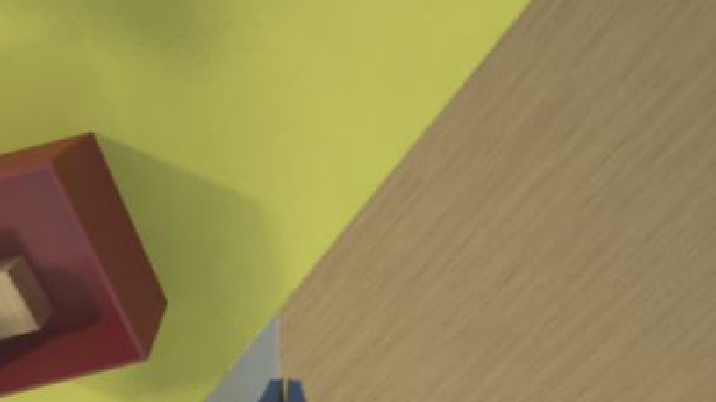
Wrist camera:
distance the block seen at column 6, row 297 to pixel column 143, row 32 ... 127 mm
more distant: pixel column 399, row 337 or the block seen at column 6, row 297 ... pixel column 399, row 337
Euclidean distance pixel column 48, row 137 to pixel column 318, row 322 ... 960 mm
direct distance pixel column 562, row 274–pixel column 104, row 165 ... 1143 mm
